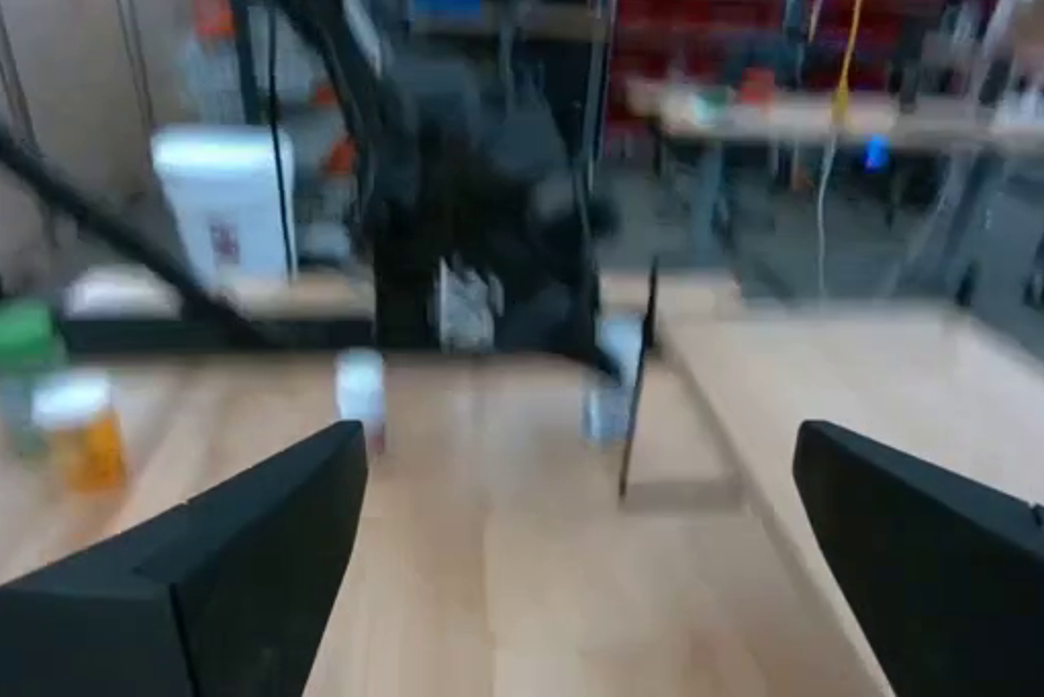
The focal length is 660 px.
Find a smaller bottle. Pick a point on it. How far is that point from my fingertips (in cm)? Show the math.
Where the fingertips would meet: pixel (580, 444), depth ≈ 10.9 cm
Smaller bottle: pixel (74, 413), depth ≈ 41.0 cm
Ahead = object depth - fingertip depth = 41.0 - 10.9 = 30.1 cm
Right of the fingertips ≈ -28.8 cm
Down from the fingertips ≈ 3.3 cm
Total distance = √(ahead² + right² + down²) = √(30.1² + (-28.8)² + 3.3²) = 41.8 cm
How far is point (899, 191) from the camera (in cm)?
378.2
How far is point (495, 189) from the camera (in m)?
0.426
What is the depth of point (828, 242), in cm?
340.2
